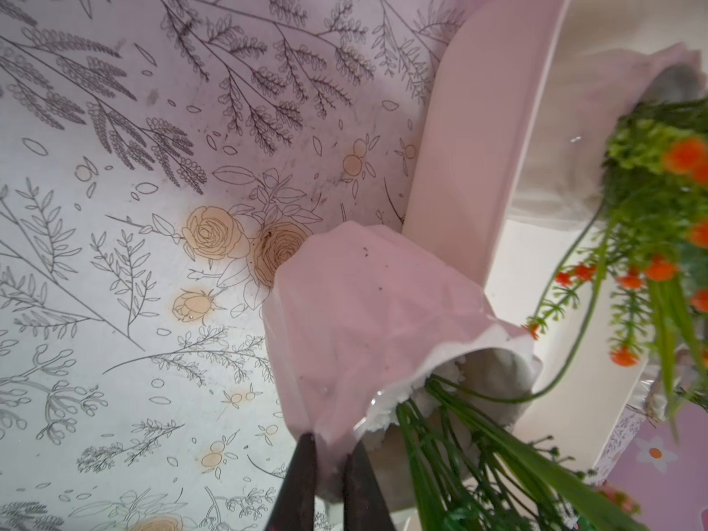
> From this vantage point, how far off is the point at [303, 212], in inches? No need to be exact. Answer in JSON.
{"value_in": 7}
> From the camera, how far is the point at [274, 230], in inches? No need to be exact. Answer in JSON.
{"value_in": 7}
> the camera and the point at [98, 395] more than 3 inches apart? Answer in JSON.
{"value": true}
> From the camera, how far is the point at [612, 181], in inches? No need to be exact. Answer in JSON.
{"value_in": 5}
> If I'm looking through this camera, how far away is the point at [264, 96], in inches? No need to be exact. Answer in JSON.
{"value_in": 6}
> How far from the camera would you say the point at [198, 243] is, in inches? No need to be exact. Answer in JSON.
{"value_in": 6}
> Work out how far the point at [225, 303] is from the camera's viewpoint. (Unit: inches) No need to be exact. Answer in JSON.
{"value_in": 6}
